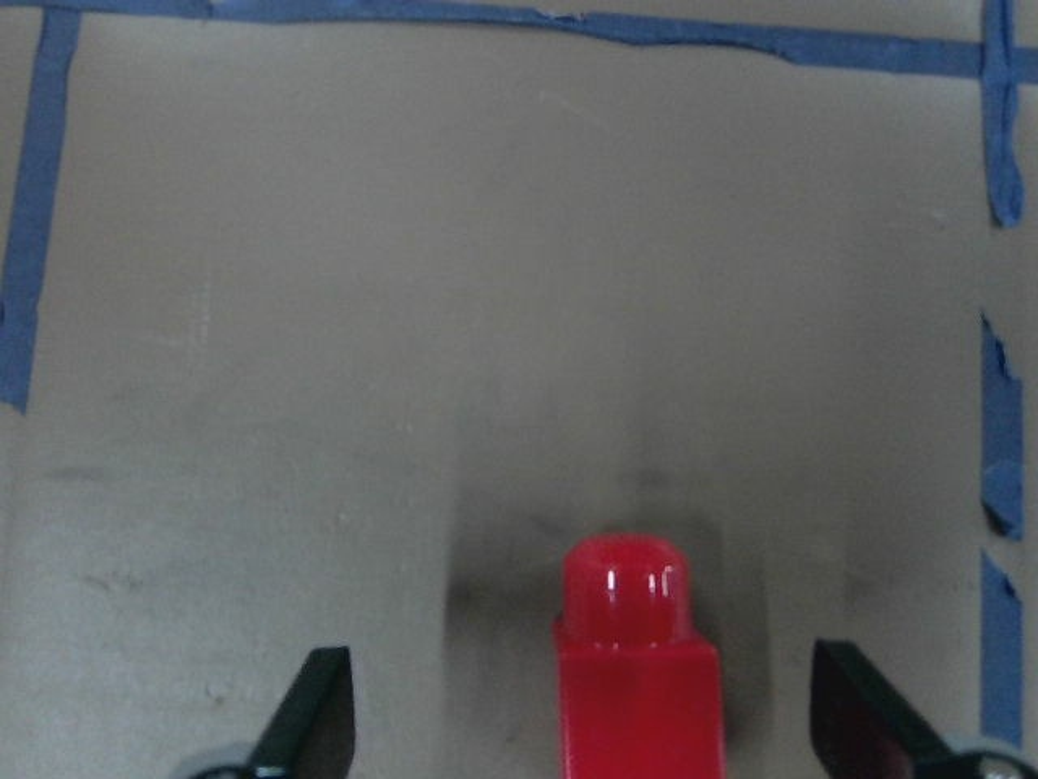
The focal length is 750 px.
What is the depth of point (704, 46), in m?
0.192
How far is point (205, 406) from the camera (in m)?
0.181
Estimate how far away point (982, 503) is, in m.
0.183
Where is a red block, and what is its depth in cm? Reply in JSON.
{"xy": [639, 677], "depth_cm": 14.8}
